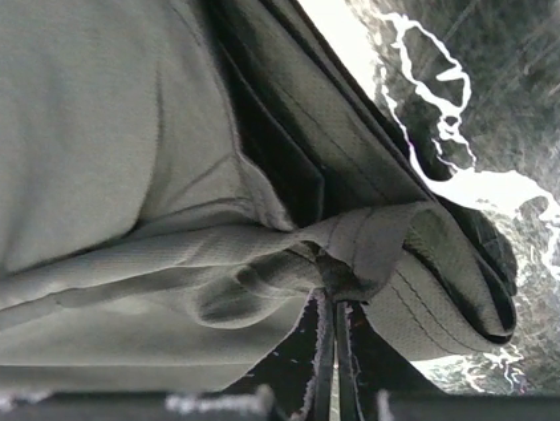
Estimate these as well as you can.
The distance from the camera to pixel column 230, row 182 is 151 mm.
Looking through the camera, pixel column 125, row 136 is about 150 mm away.
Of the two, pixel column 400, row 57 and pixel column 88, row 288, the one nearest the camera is pixel column 400, row 57.
